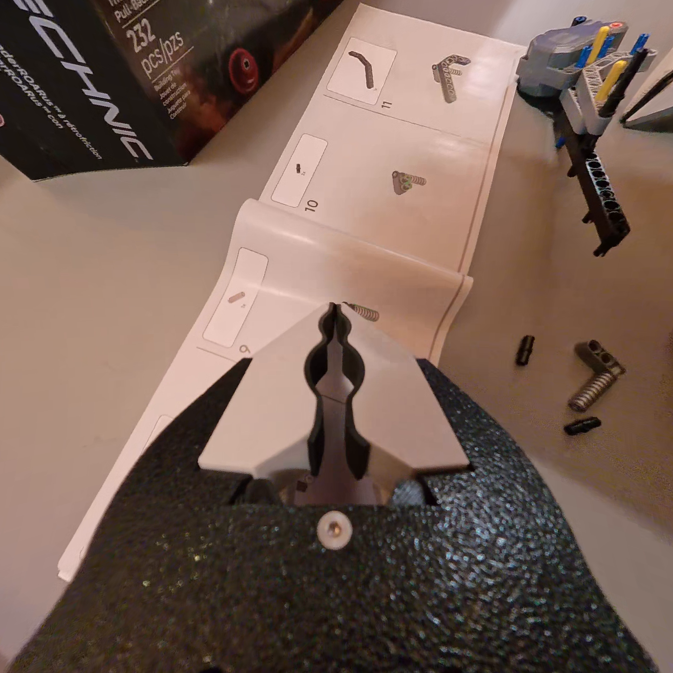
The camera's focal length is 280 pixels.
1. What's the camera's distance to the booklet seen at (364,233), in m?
About 0.162 m
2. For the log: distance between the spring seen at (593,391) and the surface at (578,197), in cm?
About 12.2 cm
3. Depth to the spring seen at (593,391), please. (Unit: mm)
About 141 mm
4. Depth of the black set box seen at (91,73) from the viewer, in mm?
About 124 mm
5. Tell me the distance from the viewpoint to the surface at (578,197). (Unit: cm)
About 17.7 cm
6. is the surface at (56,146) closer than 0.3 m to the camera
Yes
